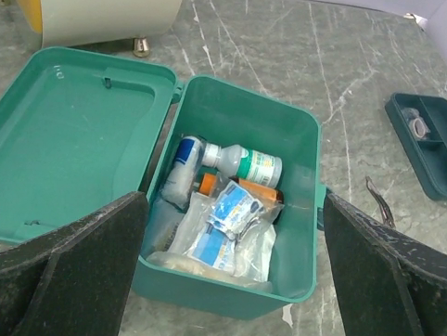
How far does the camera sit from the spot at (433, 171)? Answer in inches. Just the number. 23.8
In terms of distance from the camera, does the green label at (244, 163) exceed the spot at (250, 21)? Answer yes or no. No.
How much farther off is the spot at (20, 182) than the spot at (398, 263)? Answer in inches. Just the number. 10.0
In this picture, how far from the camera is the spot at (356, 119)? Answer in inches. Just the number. 24.3
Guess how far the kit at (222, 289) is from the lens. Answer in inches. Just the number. 11.7
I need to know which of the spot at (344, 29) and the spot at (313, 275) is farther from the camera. spot at (344, 29)
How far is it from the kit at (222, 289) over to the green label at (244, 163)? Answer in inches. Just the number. 7.2
